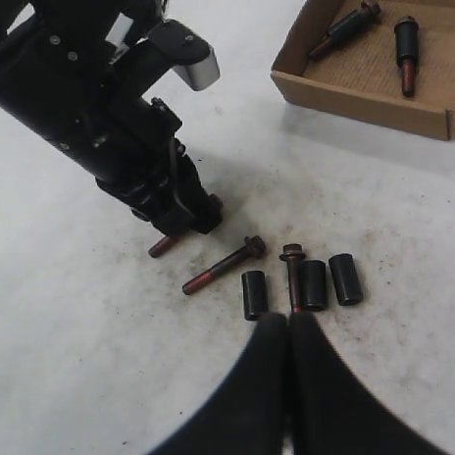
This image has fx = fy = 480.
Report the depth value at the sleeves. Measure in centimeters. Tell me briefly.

Its depth is about 34.0 cm.

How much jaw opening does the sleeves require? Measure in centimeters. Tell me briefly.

I'd say 1.7 cm.

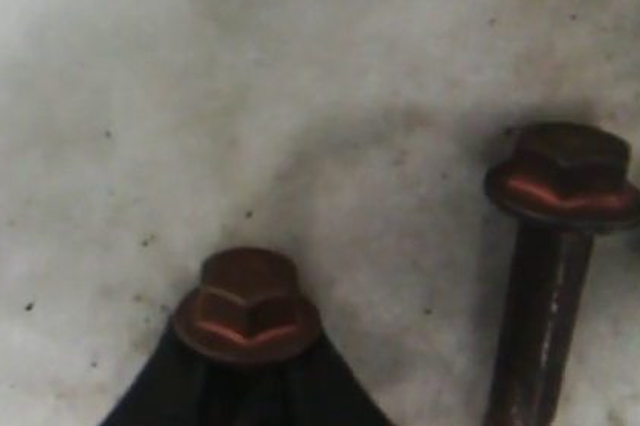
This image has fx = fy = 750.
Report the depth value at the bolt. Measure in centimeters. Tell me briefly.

Its depth is about 10.0 cm.

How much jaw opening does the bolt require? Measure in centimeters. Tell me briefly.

I'd say 1.7 cm.

